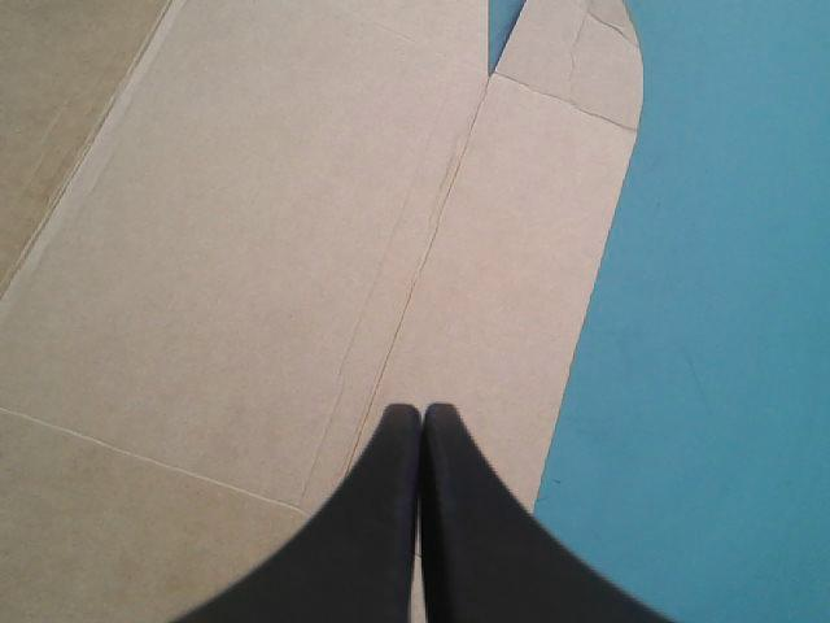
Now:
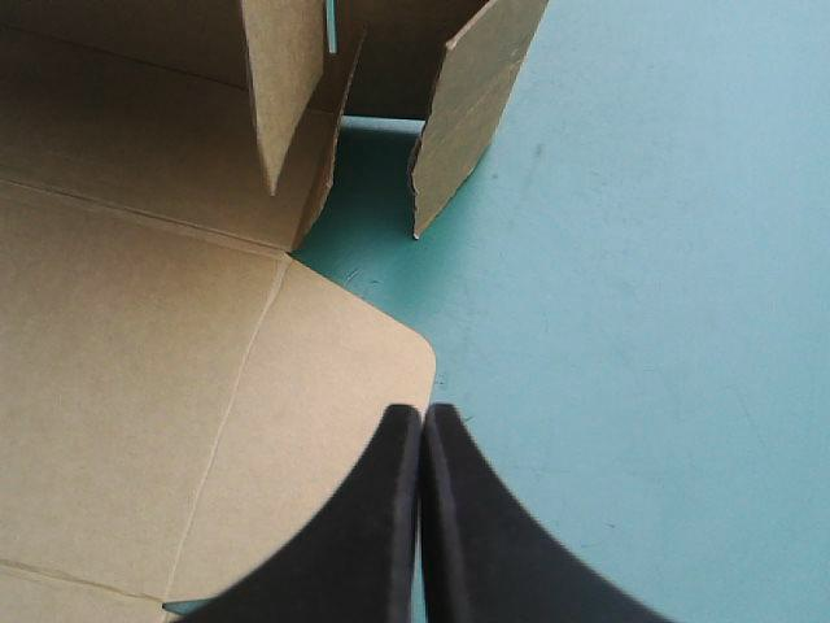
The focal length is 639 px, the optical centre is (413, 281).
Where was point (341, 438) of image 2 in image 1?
[299, 402]
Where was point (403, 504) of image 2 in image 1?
on the gripper
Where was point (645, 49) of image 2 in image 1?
out of view
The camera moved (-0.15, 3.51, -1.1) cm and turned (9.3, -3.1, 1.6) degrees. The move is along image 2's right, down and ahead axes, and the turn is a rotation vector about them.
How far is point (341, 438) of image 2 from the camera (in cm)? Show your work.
Same point in image 1: (299, 402)
Lens distortion: small
Without the rotation = (299, 402) rotated by (-9.3, 3.1, -1.6) degrees = (335, 515)
Parallax in y = 515 - 438 = 77 px
Pixels from centre = 515 - 281 = 234 px
Depth = (focal length * move down - pixels from centre * move ahead) / parallax = (639 * 3.51 - 234 * (-1.1)) / 77 = (2242.89 - (-257.4)) / 77 = 2500.29 / 77 = 32.5 cm
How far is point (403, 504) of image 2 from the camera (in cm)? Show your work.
Same point in image 1: it moves with the camera, so can't triangulate
Estimated depth: about 8.4 cm
